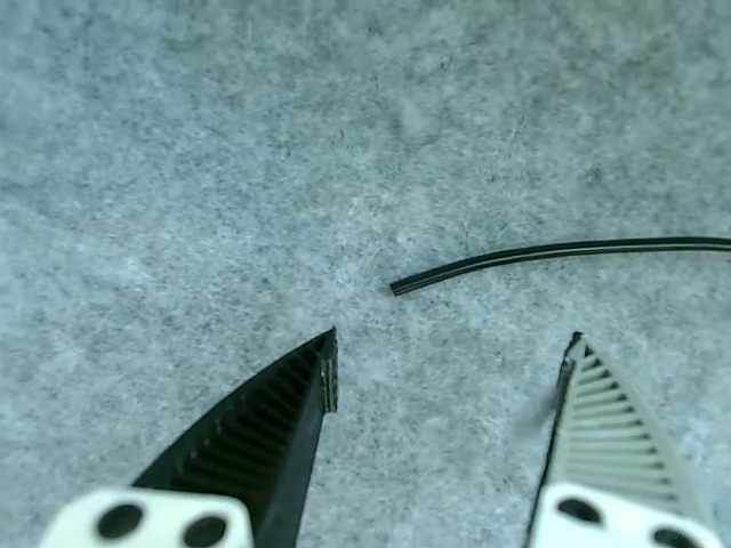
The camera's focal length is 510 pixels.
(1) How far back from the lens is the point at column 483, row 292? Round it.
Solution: ~15 centimetres
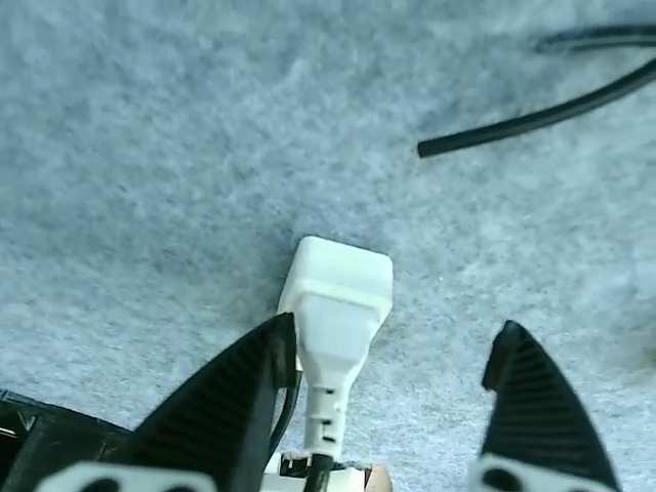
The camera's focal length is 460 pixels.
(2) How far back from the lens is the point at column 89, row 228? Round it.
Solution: ~14 centimetres
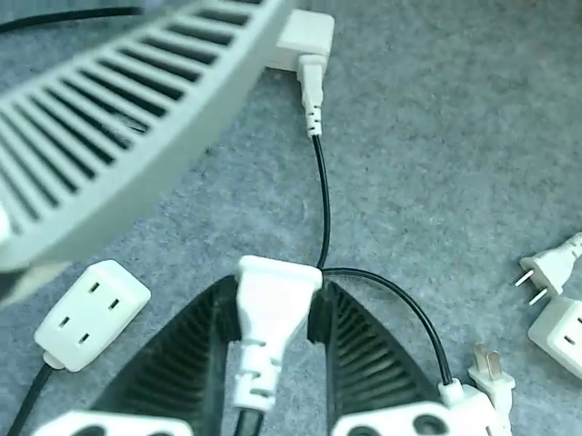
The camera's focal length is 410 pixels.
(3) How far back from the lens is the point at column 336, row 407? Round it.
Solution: ~8 centimetres
